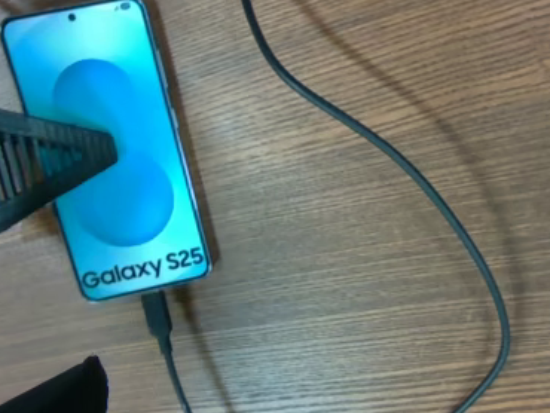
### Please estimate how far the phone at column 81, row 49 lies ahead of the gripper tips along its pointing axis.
0.184 m forward.

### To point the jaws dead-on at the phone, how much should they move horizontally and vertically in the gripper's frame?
0.133 m to the left and 0.045 m up, roughly.

